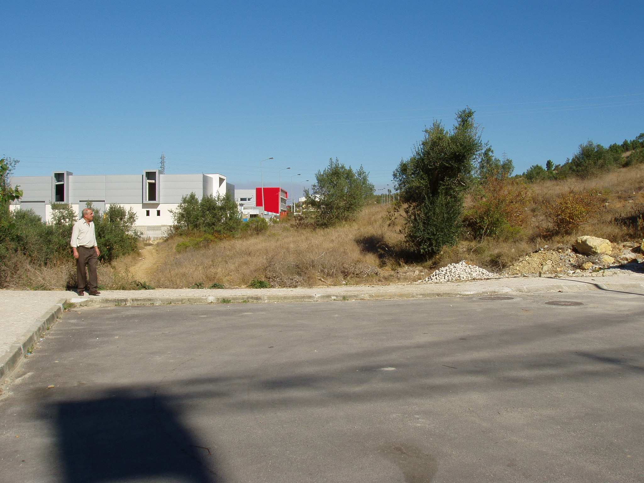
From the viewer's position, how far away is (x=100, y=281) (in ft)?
44.0

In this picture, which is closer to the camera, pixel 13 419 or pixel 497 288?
pixel 13 419

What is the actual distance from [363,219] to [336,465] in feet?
110

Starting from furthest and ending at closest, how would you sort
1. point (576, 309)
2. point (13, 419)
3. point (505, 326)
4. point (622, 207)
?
point (622, 207), point (576, 309), point (505, 326), point (13, 419)

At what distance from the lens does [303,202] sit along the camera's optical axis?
1780 inches

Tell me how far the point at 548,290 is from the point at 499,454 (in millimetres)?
9797

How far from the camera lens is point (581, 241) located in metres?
18.1

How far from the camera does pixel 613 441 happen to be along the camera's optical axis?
399cm

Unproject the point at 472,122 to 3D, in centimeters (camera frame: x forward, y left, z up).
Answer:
(2078, -609, 484)

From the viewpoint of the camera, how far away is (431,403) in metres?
4.82

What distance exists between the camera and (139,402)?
4.98 metres

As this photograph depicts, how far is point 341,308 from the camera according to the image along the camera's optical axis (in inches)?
411

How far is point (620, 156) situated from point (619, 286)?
3904 cm

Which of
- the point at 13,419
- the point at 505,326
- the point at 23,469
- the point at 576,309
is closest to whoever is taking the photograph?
the point at 23,469

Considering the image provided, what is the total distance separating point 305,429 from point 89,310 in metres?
7.61

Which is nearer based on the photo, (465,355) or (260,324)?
(465,355)

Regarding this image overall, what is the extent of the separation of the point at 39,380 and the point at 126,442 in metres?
2.29

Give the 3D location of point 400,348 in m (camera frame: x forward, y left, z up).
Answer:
(6.91, -1.06, -1.45)

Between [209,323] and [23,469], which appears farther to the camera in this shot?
[209,323]

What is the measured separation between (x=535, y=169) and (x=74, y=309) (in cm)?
5648

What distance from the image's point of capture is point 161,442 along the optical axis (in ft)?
13.3

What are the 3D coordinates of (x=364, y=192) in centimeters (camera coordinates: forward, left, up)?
(4378, -364, 418)

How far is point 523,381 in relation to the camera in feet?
18.0
